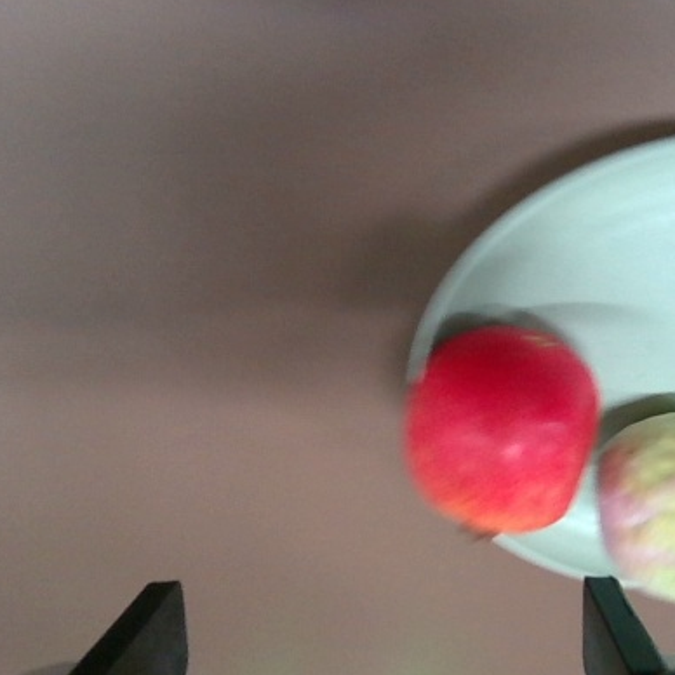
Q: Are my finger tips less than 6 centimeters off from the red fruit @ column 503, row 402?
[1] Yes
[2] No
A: 2
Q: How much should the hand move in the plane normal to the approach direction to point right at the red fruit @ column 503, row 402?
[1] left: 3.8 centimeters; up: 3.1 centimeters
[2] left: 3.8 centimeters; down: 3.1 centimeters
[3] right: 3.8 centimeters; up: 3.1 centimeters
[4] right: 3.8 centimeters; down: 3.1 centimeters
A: 3
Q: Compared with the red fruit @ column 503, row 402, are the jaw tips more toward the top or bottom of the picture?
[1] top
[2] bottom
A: 2
